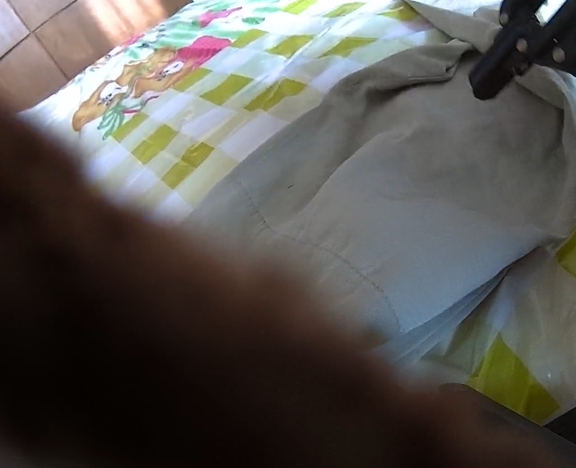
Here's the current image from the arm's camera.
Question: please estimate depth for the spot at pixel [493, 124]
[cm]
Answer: 25.5 centimeters.

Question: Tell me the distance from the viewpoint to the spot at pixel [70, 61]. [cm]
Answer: 185.3 centimeters.

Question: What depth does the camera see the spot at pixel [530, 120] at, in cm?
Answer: 24.4 centimeters.

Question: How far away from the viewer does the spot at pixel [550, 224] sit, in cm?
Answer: 19.5 centimeters.

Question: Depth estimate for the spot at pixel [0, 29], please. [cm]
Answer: 156.1 centimeters.

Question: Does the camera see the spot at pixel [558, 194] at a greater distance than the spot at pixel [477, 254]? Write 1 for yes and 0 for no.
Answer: 1

